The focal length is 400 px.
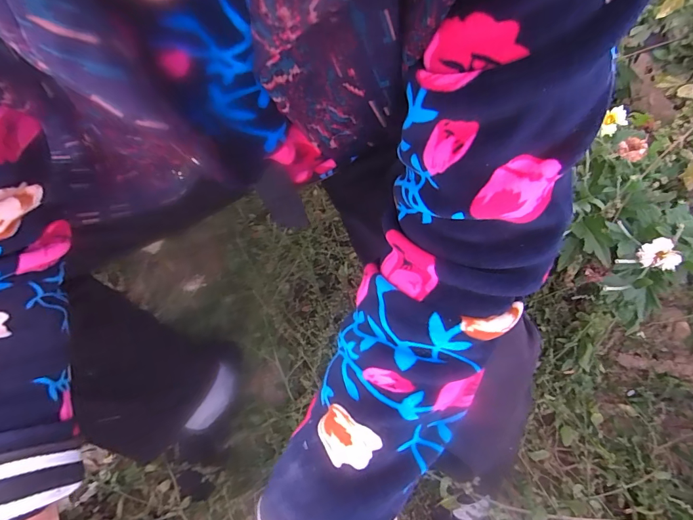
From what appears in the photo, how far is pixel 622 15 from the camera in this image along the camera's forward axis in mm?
126

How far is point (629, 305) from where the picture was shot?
19.50 inches

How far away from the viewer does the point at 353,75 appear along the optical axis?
0.563ft

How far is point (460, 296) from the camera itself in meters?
0.190

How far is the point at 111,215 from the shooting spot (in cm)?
35.3

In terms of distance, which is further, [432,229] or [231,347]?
[231,347]

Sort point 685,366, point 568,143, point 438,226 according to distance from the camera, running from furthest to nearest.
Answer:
point 685,366, point 438,226, point 568,143

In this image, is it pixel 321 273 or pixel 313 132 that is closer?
pixel 313 132

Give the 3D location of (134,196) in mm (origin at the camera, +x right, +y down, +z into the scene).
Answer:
(-182, -55, 364)

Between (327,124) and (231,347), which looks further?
(231,347)

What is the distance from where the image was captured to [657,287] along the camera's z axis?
1.213 feet

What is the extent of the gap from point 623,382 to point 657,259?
0.335 meters

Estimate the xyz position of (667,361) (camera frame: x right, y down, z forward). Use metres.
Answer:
(0.484, 0.153, 0.562)

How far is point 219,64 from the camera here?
0.510 feet

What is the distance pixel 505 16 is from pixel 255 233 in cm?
62.4

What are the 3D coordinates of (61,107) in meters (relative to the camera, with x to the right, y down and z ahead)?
(-0.145, -0.078, 0.217)

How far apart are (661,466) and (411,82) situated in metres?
0.611

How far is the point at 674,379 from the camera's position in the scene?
1.719ft

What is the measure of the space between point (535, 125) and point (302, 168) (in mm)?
227

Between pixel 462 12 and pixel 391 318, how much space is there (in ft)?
0.440

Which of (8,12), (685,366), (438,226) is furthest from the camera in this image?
(685,366)

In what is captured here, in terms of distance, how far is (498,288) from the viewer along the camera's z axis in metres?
0.189

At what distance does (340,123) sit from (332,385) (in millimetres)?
140
